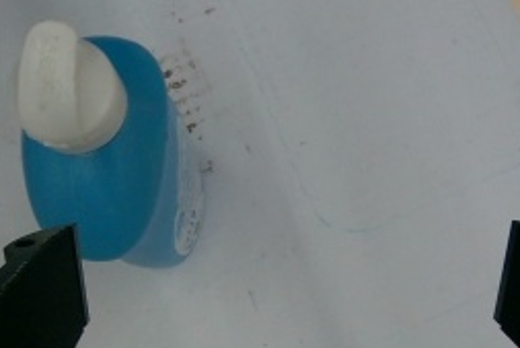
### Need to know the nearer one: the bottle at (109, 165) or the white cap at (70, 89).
the white cap

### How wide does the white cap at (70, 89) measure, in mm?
29 mm

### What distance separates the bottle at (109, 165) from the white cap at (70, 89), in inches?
1.2 in

